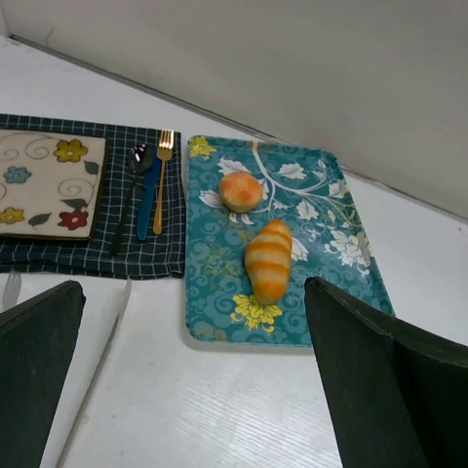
Does the floral plate seen at (307, 195) have to move left or right to be centred horizontally in the picture?
left
For a robot that picked up the floral plate seen at (307, 195), which way would it carry it to reach the checked placemat seen at (158, 257), left or right in the frame?
left
left or right: which way does the checked placemat seen at (158, 257) go to reach the striped roll seen at (268, 251)?
right
